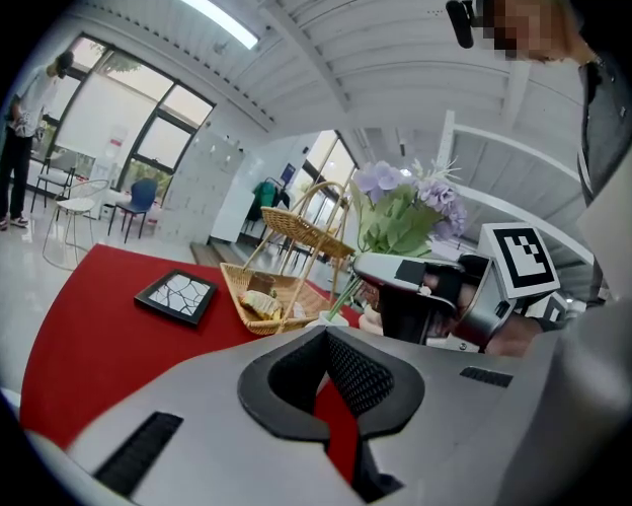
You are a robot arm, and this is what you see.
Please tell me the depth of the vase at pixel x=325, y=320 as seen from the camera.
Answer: Around 15.8cm.
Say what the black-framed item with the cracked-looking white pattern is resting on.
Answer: It is resting on the red-covered table.
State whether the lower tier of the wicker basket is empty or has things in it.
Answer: It has things in it.
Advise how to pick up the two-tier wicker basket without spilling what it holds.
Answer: Lift it slowly by its top handle and keep it level so the items inside stay put.
